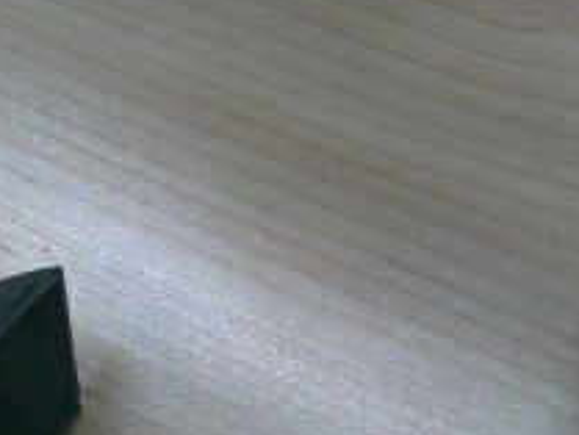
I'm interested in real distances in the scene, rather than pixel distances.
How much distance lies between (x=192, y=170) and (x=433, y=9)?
0.066 metres

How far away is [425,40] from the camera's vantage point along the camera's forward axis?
13.2 cm

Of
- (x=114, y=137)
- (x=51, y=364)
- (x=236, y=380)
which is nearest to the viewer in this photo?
(x=51, y=364)

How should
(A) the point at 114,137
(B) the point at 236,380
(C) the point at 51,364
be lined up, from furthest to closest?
1. (A) the point at 114,137
2. (B) the point at 236,380
3. (C) the point at 51,364

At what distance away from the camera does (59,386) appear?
7.8 centimetres

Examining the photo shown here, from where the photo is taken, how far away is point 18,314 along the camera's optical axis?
68 millimetres

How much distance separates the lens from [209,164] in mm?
118

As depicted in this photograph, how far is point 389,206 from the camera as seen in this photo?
0.368ft

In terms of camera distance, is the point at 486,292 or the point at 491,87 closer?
the point at 486,292

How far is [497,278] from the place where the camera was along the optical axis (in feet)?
0.342

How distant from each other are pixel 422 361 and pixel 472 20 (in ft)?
0.259

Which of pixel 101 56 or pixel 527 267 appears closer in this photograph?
pixel 527 267

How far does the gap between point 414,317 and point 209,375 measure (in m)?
0.036

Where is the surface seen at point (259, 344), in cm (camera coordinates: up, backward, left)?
(-2.1, -10.0, 0.5)

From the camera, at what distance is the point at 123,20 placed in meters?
0.138

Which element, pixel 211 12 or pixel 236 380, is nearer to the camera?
pixel 236 380

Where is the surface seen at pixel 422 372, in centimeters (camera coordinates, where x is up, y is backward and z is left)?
(-2.5, -9.7, -2.2)

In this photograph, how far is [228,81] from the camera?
12.8 cm

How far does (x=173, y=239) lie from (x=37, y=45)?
0.193 feet

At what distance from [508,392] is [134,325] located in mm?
63

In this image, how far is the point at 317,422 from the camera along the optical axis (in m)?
0.094

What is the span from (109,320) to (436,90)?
3.09 inches

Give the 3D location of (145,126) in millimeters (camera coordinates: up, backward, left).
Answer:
(18, -123, 29)
